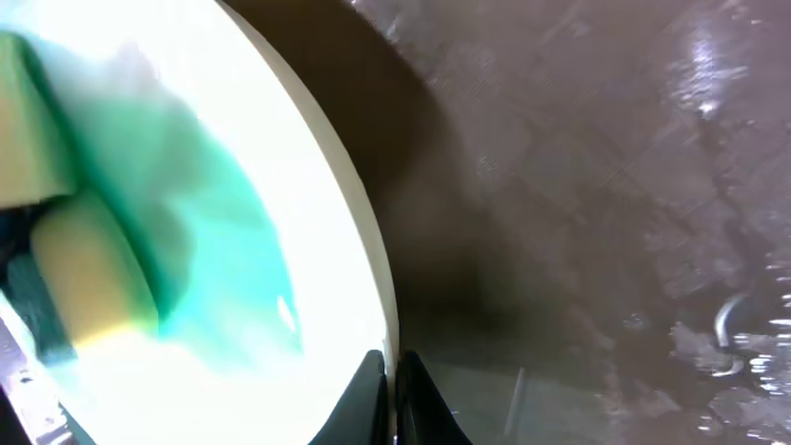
Roughly how long would you say the sponge seen at 89,266 is? [inches]
1.9 inches
How far off is the sponge seen at 89,266 from whoever took this picture? [inches]
5.1 inches
